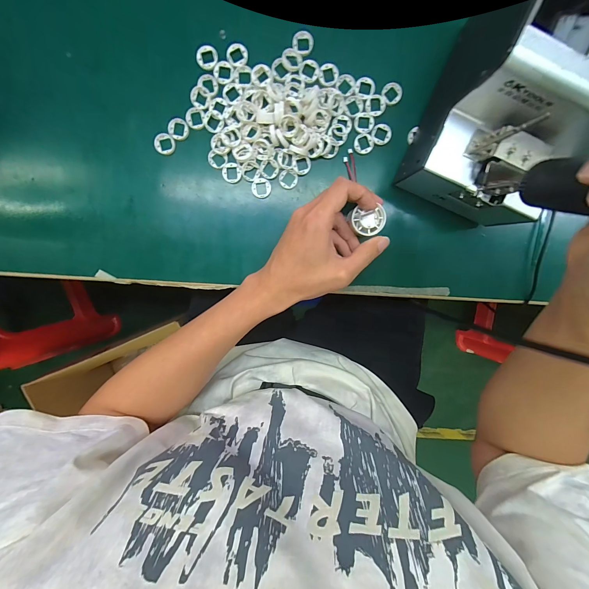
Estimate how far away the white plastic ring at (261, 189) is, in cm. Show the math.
Opposite edges: (261, 177), (261, 199)
Physical size ≈ 2.5 cm
Size in the image = 199 - 177 = 22 px
Focal length ≈ 290 px
Distance from the camera = focal length · physical size / size in the image = 290 · 2.5 / 22 = 33.0 cm
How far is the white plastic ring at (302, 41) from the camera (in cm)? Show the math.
Opposite edges: (302, 30), (302, 56)
Physical size ≈ 2.8 cm
Size in the image = 56 - 30 = 26 px
Distance from the camera = focal length · physical size / size in the image = 290 · 2.8 / 26 = 31.2 cm
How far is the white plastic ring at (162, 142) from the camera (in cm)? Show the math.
Opposite edges: (165, 132), (165, 155)
Physical size ≈ 2.6 cm
Size in the image = 155 - 132 = 23 px
Distance from the camera = focal length · physical size / size in the image = 290 · 2.6 / 23 = 32.8 cm
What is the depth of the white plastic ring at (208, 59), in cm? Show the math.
Opposite edges: (207, 44), (207, 70)
Physical size ≈ 2.8 cm
Size in the image = 70 - 44 = 26 px
Distance from the camera = focal length · physical size / size in the image = 290 · 2.8 / 26 = 31.2 cm
